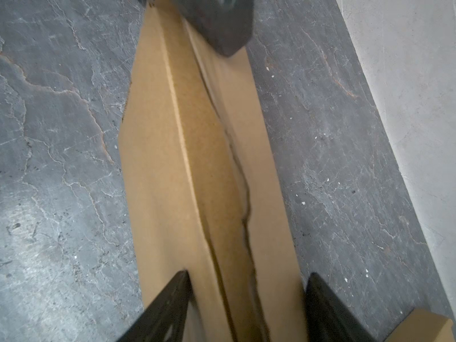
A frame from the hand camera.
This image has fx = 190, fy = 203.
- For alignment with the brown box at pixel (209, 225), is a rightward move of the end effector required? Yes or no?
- no
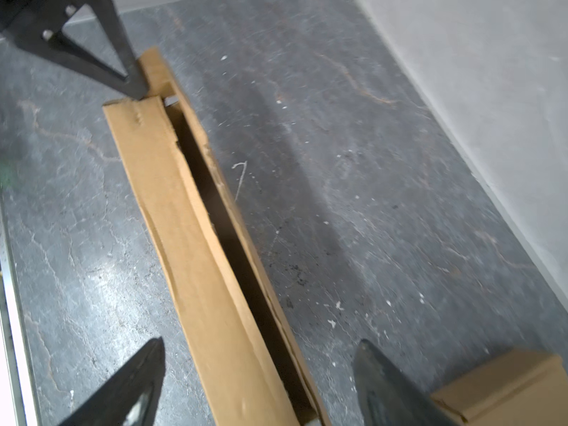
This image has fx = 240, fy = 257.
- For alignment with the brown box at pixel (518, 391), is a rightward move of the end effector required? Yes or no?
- yes
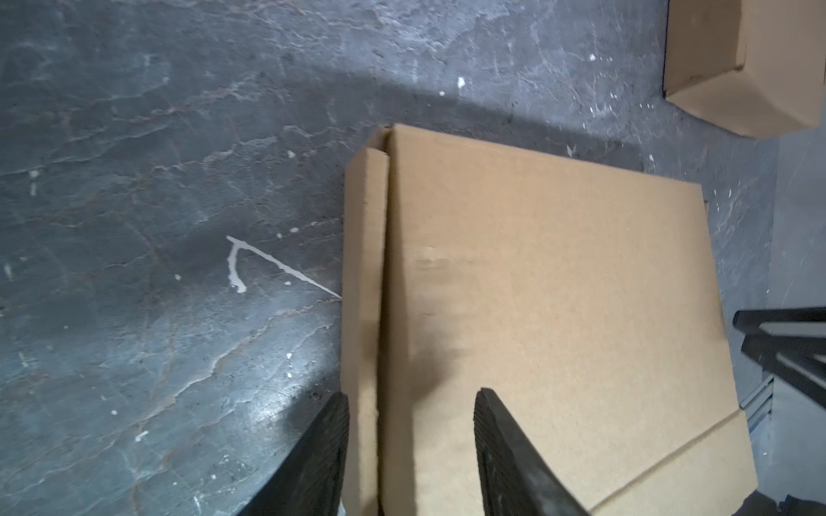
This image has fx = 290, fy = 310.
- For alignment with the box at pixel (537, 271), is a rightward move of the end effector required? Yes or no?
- yes
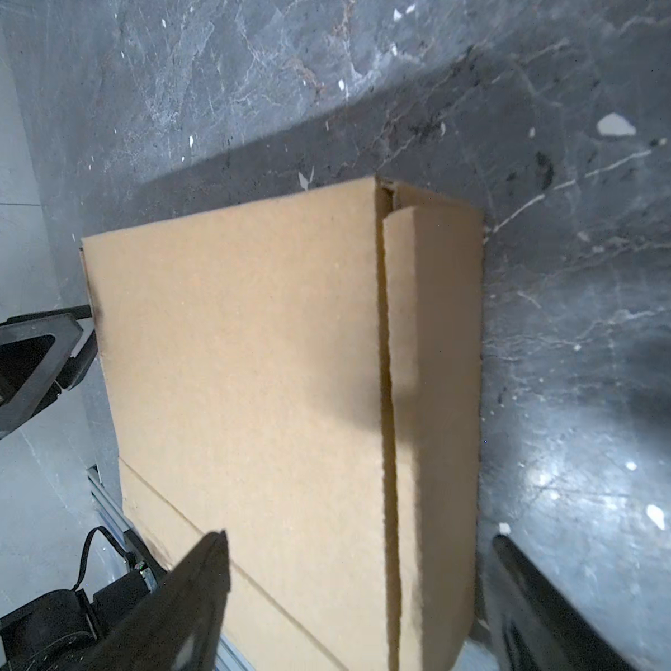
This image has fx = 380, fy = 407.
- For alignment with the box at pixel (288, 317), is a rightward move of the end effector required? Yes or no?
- no
